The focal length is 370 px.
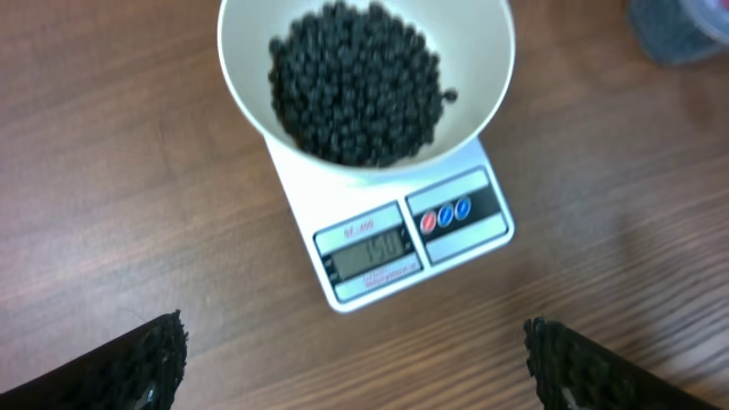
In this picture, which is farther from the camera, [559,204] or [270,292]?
[559,204]

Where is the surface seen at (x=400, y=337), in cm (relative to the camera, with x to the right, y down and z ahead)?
(2.6, 10.0, 28.0)

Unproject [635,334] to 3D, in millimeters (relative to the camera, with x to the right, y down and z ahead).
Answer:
(215, 103, 293)

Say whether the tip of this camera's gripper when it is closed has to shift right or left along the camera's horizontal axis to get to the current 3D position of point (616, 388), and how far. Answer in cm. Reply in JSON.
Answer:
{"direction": "right", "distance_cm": 4.7}

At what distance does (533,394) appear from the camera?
0.280 metres

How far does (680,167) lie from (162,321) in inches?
15.87

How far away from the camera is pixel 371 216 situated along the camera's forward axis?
0.271 metres

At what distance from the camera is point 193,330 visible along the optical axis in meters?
0.270

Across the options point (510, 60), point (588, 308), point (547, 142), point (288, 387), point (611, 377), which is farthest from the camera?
point (547, 142)

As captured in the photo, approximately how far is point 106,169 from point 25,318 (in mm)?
120

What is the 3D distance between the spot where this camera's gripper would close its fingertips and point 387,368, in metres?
0.201

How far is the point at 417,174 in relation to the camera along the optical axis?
27.7 cm

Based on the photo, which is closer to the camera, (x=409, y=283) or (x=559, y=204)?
(x=409, y=283)

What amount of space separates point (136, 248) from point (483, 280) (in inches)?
10.57

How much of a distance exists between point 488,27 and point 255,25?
0.480 feet

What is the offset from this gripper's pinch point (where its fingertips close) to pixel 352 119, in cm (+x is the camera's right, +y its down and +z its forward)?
(-0.8, -9.0, 14.6)

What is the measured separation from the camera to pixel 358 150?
0.245 meters

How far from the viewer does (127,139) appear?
0.292m

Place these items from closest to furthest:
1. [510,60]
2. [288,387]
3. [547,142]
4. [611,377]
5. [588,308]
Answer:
[611,377], [510,60], [288,387], [588,308], [547,142]

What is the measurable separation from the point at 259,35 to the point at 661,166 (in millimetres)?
345

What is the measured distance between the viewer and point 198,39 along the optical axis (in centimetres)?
31.0

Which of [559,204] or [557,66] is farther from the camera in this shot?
[557,66]

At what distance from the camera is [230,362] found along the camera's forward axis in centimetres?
26.8

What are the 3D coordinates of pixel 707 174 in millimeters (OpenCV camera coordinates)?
(299, -27, 320)

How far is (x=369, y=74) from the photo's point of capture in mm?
246

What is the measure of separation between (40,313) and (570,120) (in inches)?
17.51

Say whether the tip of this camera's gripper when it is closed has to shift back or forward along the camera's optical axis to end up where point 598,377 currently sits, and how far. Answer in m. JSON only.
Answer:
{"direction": "back", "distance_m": 0.024}
